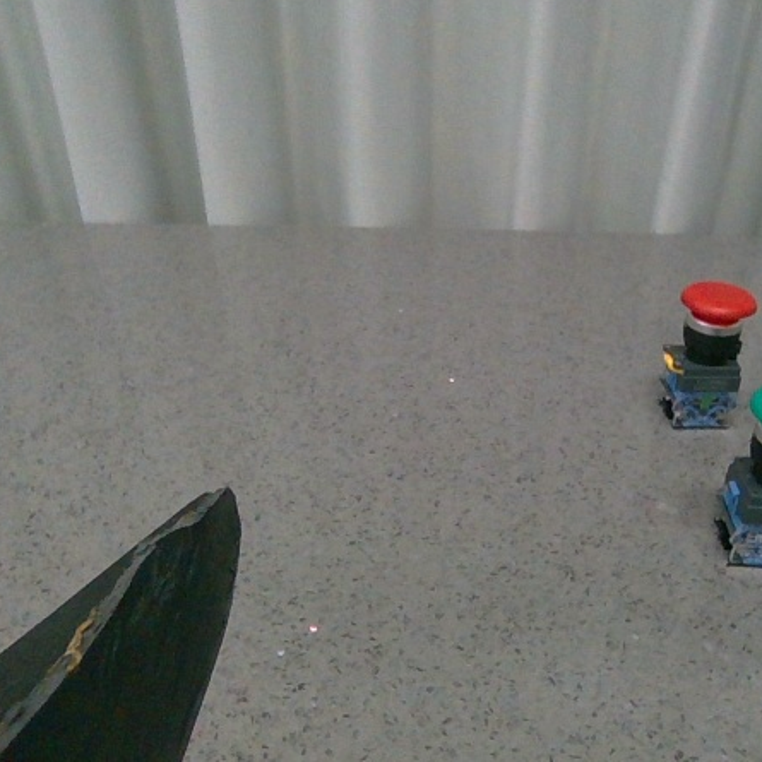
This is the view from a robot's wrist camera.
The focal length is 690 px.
Exceeds 22 mm in width: the red-capped button?
yep
distance camera the red-capped button
roughly 349 mm
